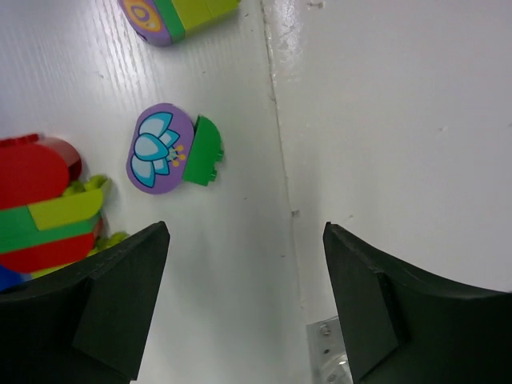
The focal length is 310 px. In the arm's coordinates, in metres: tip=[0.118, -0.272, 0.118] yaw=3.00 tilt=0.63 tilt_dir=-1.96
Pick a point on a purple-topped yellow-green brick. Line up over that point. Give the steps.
Purple-topped yellow-green brick: pixel (162, 22)
Where the gripper would land: (225, 178)
Gap right in the image ≈ -0.038 m
Gap up in the image ≈ 0.109 m
Image right, in the arm's axes = (cos(yaw), sin(yaw)) = (cos(3.00), sin(3.00)) = (-0.990, 0.141)
Image up, in the arm's axes = (-sin(yaw), cos(yaw)) = (-0.141, -0.990)
Move = gap right × image right + gap up × image up = -0.038 × (-0.990, 0.141) + 0.109 × (-0.141, -0.990) = (0.022, -0.113) m
Goal = tip + move = (0.118, -0.272) + (0.022, -0.113) = (0.140, -0.385) m
Distance to move = √(0.022² + (-0.113)²) = 0.115 m
Already lined up (within 0.02 m)? 0.115 ≥ 0.02, so no
